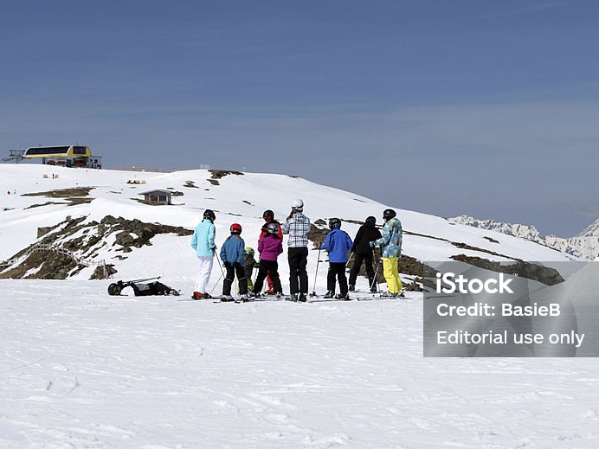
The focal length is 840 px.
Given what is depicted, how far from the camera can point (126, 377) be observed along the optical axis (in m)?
9.51

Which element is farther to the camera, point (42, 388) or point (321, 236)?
point (321, 236)

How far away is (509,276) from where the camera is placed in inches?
424

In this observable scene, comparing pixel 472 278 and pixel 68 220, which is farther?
pixel 68 220

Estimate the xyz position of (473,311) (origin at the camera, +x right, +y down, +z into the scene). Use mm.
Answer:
(2288, 1137, 10937)

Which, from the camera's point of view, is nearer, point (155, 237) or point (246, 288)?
point (246, 288)

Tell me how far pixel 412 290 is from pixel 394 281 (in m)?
7.13

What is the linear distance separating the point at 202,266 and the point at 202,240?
3.47ft

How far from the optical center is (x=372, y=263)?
839 inches

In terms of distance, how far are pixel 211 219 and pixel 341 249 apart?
3.05 m

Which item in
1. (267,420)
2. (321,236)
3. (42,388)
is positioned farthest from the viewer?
(321,236)

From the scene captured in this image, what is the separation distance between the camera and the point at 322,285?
24996 millimetres

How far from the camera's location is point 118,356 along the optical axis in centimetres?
1100

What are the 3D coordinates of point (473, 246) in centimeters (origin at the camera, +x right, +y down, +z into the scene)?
(1306, 169, 6236)

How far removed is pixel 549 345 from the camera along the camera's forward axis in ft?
36.6

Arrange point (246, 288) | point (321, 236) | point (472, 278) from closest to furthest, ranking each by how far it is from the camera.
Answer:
point (472, 278) < point (246, 288) < point (321, 236)

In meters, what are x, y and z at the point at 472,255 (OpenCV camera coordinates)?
(10.90, 1.97, 52.58)

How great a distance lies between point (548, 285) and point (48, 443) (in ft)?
24.5

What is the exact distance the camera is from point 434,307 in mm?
12982

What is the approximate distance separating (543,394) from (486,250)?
54749mm

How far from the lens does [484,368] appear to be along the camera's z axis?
9996mm

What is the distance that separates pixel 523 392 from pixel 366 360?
2604 mm

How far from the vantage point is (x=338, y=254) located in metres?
18.8
